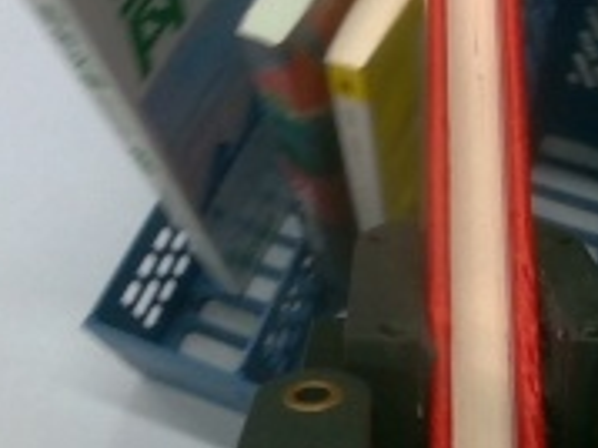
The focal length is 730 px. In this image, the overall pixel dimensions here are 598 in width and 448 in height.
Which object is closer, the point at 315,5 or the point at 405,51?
the point at 315,5

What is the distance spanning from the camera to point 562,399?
73mm

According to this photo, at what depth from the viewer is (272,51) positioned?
0.791ft

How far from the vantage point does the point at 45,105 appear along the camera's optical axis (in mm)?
558

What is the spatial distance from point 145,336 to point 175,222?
0.287ft

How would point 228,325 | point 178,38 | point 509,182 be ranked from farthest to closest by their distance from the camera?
1. point 228,325
2. point 178,38
3. point 509,182

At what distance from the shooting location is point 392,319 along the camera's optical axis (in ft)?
0.26

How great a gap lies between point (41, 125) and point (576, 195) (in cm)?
37.9

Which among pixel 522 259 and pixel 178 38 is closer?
pixel 522 259

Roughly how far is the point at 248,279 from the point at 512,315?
1.279 feet

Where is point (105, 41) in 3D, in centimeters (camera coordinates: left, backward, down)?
(6.8, -27.3, -6.6)

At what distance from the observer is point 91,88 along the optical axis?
0.964 ft

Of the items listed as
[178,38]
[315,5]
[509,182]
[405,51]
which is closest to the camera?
[509,182]

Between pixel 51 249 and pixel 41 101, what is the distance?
0.12 metres

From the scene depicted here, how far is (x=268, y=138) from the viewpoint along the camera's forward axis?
1.381 ft

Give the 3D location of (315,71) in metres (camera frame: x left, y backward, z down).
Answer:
(-0.007, -0.268, -0.056)

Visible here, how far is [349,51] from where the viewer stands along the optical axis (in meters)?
0.26

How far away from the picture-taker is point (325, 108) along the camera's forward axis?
0.949 feet

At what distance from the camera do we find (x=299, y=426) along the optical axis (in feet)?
0.22

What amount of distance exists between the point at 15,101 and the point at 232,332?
25.2 centimetres

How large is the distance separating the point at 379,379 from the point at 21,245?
0.47 metres

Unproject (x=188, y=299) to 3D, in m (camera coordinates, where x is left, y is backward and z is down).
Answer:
(0.066, -0.465, 0.047)

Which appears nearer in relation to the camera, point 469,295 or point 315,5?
point 469,295
